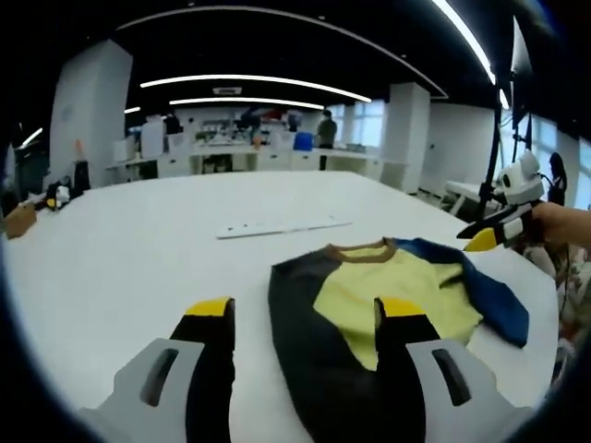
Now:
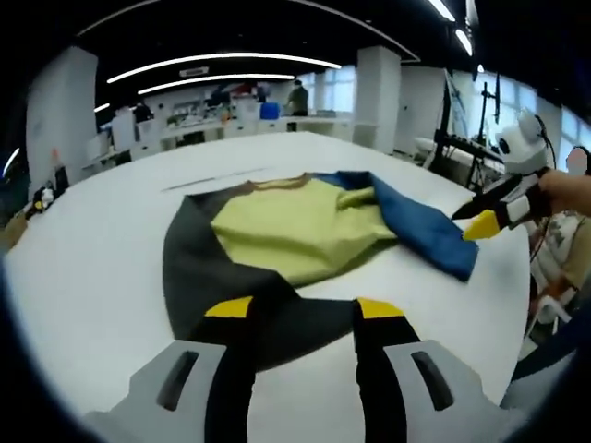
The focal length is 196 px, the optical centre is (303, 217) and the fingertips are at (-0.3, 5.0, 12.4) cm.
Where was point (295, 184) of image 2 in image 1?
[383, 255]
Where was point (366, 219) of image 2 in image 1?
[460, 302]
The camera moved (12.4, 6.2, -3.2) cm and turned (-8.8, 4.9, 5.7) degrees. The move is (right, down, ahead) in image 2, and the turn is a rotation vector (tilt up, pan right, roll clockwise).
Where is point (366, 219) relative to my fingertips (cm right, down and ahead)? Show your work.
Match in image 1: (460, 302)
Lens distortion: too large to triangulate
Depth ≈ 25.3 cm
Right of the camera ≈ 8.3 cm
Down from the camera ≈ 0.2 cm
Offset = (right, down, depth) - fingertips = (8.3, 0.2, 25.3) - (-0.3, 5.0, 12.4) = (8.6, -4.8, 12.9) cm
Between the fingers? no
